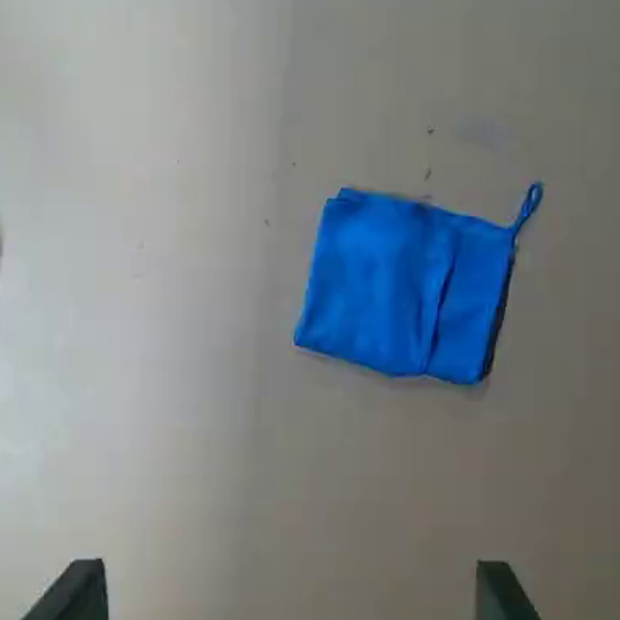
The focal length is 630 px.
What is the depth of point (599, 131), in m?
0.533
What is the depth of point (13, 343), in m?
0.580
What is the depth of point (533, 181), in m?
0.541
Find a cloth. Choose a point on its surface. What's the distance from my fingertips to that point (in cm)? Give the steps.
Where the fingertips would meet: at (295, 567), depth ~ 15.6 cm
Cloth: at (409, 276), depth ~ 54.4 cm
Ahead = object depth - fingertip depth = 54.4 - 15.6 = 38.8 cm
Right of the fingertips ~ 7.8 cm
Down from the fingertips ~ -11.7 cm
Total distance = sqrt(ahead**2 + right**2 + down**2) = sqrt(38.8**2 + 7.8**2 + (-11.7)**2) = 41.3 cm
